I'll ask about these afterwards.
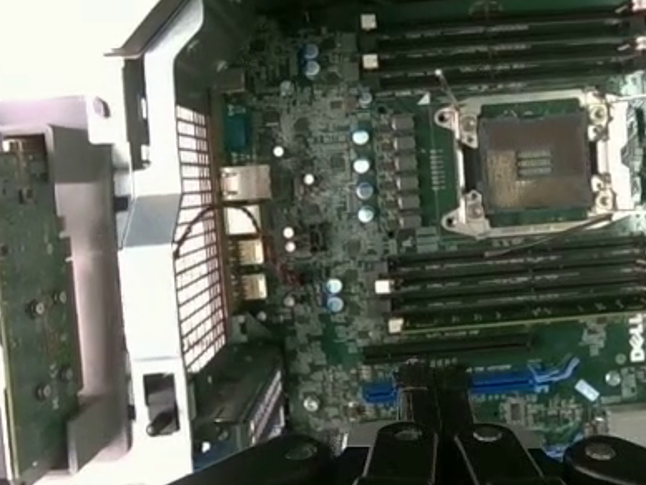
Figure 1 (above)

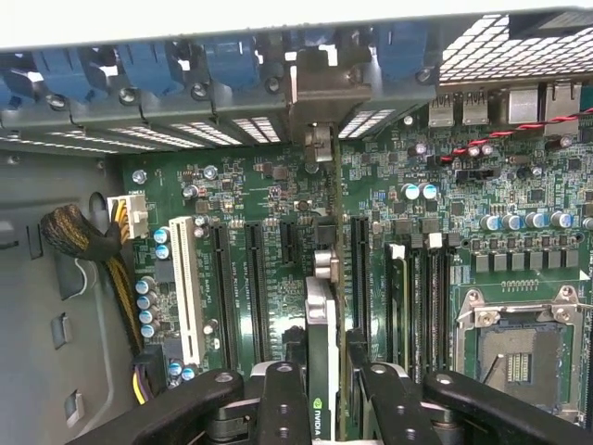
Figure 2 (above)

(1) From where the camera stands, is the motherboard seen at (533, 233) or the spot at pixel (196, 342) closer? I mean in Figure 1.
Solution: Looks like the spot at pixel (196, 342).
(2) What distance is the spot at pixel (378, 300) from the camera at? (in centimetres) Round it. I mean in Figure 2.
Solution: It's 22 centimeters away.
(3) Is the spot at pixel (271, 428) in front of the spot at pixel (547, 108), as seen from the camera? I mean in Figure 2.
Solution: Yep
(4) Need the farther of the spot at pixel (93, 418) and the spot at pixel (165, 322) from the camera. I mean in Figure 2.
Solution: The spot at pixel (165, 322) is further away.
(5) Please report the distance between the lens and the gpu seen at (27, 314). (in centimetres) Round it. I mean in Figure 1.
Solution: The camera is 32 centimeters from the gpu seen at (27, 314).
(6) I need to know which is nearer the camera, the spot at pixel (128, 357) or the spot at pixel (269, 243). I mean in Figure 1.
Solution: The spot at pixel (128, 357), it seems.
